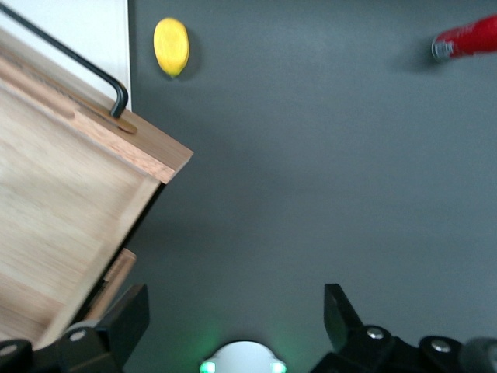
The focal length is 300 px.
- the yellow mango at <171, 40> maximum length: 8.8 cm
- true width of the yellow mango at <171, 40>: 5.5 cm
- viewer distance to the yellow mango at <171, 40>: 47.3 cm
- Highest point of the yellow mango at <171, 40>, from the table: 3.6 cm
